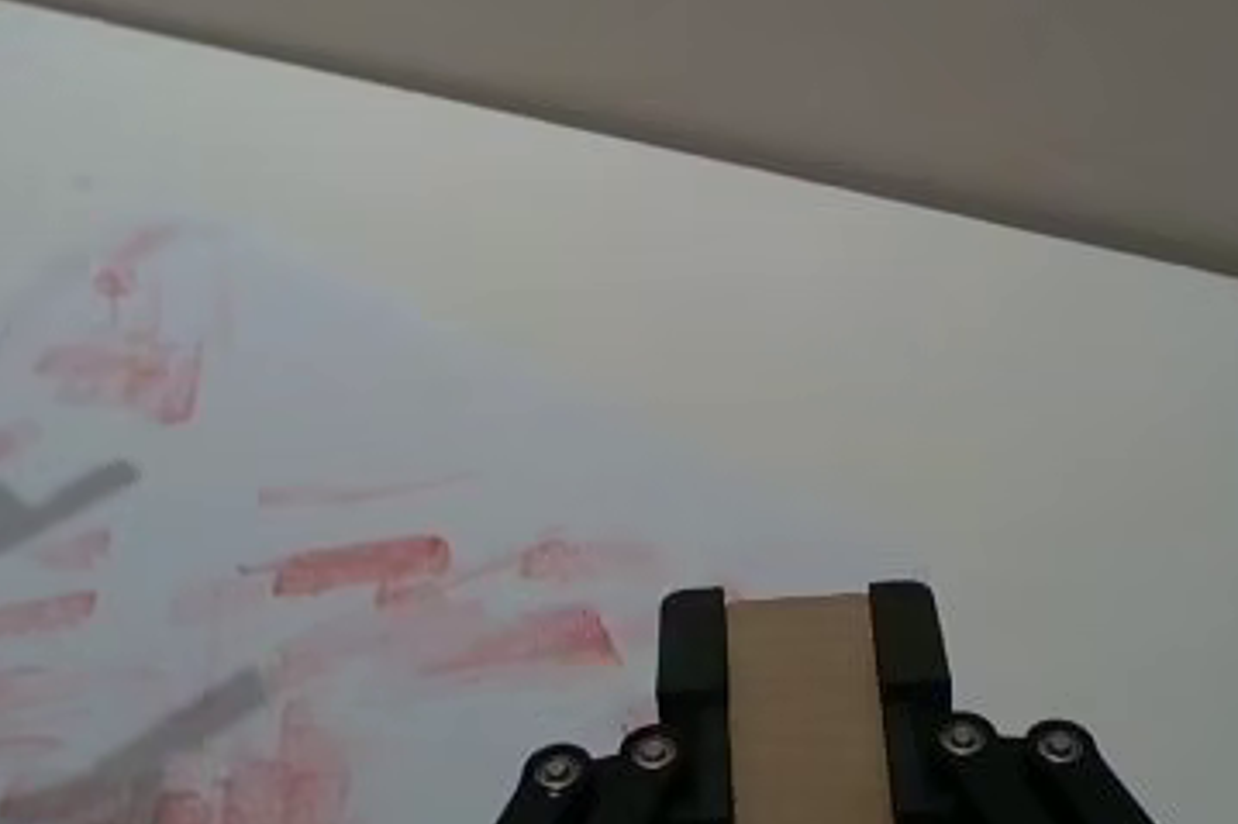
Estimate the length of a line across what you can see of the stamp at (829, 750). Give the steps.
Real span: about 1.6 cm
Endpoints: (731, 756), (883, 748)
Apparent span = sqrt((883 - 731)^2 + (756 - 748)^2) = 152 px
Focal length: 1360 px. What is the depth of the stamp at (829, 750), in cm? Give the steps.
Distance = focal length * real span / apparent span = 1360 * 1.6 / 152 = 14.3 cm
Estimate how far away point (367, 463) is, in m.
0.355
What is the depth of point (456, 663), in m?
0.307
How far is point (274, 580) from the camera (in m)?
0.328
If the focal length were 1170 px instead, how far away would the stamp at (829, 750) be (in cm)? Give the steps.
Distance = focal length * real span / apparent span = 1170 * 1.6 / 152 = 12.3 cm
